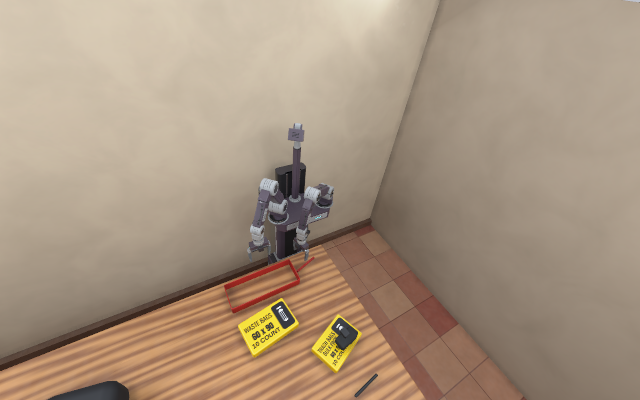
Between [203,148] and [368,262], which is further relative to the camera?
[368,262]

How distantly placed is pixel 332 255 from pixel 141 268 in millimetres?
1760

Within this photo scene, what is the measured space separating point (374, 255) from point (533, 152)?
70.66 inches

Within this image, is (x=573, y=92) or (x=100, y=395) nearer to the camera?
(x=100, y=395)

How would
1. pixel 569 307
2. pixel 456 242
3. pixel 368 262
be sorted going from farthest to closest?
1. pixel 368 262
2. pixel 456 242
3. pixel 569 307

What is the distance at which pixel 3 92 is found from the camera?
1083 mm

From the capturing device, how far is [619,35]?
46.74 inches

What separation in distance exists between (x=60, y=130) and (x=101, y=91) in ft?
0.899

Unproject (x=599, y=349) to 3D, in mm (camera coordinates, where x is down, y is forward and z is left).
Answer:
(893, 1578, -1669)

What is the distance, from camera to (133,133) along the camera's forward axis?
4.634 feet

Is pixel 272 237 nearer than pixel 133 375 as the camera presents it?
No

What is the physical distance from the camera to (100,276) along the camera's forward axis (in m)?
1.878

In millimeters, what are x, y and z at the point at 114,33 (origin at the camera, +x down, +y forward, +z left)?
(-716, 1136, 884)

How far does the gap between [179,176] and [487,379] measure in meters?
2.839

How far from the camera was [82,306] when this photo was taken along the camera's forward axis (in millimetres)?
1966

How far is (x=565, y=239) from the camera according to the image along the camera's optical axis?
62.02 inches

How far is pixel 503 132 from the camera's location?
67.33 inches

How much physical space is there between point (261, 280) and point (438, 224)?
1.613 meters

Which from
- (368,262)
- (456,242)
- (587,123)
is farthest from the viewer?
(368,262)

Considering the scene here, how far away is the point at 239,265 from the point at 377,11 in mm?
2358

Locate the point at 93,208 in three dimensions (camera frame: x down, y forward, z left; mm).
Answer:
(50, 1556, 1334)

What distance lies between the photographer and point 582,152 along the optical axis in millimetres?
1403

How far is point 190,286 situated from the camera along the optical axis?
7.966ft
